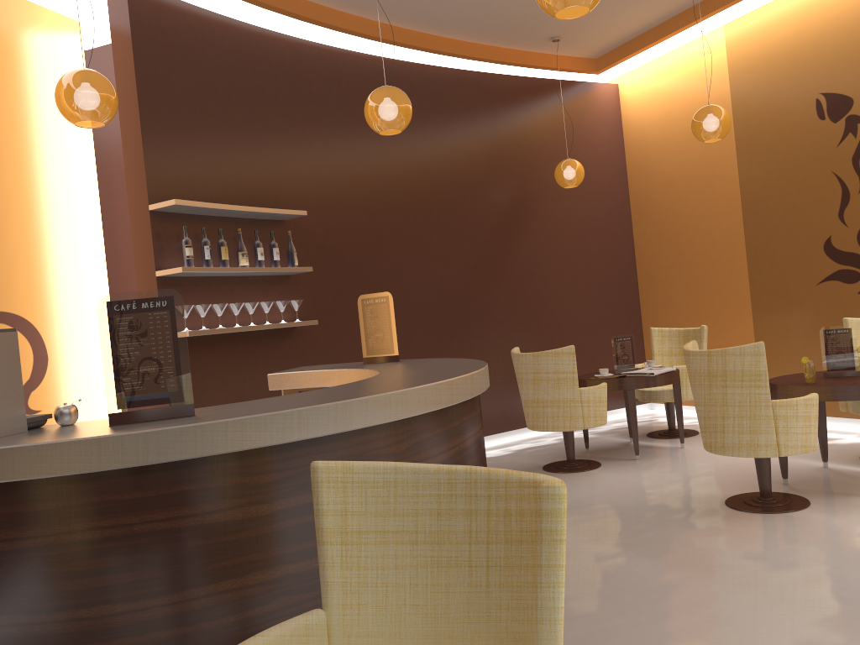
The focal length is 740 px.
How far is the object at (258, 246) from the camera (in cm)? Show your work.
Opposite edges: (256, 230), (259, 267)
Physical size ≈ 28.0 cm
Size in pixels = sqrt((259 - 256)^2 + (267 - 230)^2) = 37 px
Distance = focal length * physical size / size in pixels = 740 * 28.0 / 37 = 560.0 cm
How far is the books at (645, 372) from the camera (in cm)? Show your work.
Opposite edges: (620, 374), (675, 370)
Physical size ≈ 46.7 cm
Size in pixels = sqrt((675 - 620)^2 + (374 - 370)^2) = 55 px
Distance = focal length * physical size / size in pixels = 740 * 46.7 / 55 = 628.3 cm
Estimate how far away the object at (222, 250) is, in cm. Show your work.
Opposite edges: (221, 228), (224, 267)
Physical size ≈ 28.0 cm
Size in pixels = sqrt((224 - 221)^2 + (267 - 228)^2) = 39 px
Distance = focal length * physical size / size in pixels = 740 * 28.0 / 39 = 531.3 cm
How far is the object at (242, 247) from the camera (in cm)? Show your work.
Opposite edges: (240, 227), (244, 267)
Physical size ≈ 29.4 cm
Size in pixels = sqrt((244 - 240)^2 + (267 - 227)^2) = 40 px
Distance = focal length * physical size / size in pixels = 740 * 29.4 / 40 = 543.9 cm
